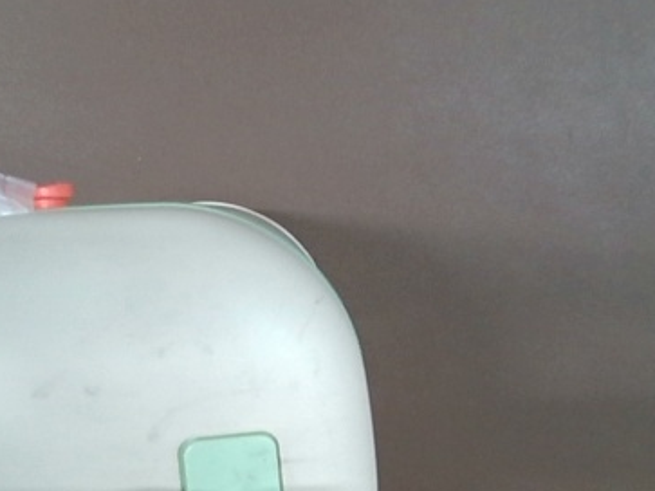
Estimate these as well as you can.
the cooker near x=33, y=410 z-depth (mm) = 168
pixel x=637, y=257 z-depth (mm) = 366
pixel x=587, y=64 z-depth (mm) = 357
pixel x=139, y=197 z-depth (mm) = 350
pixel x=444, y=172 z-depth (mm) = 358
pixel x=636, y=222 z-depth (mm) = 365
